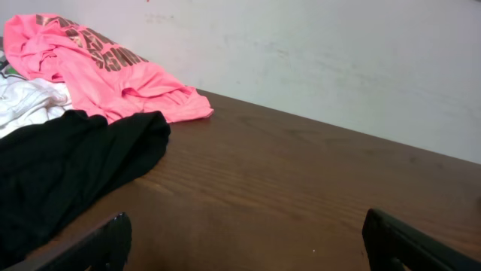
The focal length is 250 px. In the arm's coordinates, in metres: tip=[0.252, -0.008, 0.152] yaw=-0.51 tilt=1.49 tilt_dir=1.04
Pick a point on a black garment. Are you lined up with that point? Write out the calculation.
Black garment: pixel (71, 157)
Spot straight below the gripper: below the image
Offset right in the image ≈ -0.150 m
Offset up in the image ≈ 0.139 m
Image right, in the arm's axes = (cos(yaw), sin(yaw)) = (cos(-0.51), sin(-0.51)) = (0.873, -0.488)
Image up, in the arm's axes = (-sin(yaw), cos(yaw)) = (0.488, 0.873)
Move = offset right × image right + offset up × image up = -0.150 × (0.873, -0.488) + 0.139 × (0.488, 0.873) = (-0.063, 0.195) m
Target = tip + move = (0.252, -0.008) + (-0.063, 0.195) = (0.189, 0.187) m
Distance to move = √((-0.063)² + 0.195²) = 0.205 m
Lined up (within 0.02 m)? 0.205 ≥ 0.02, so no
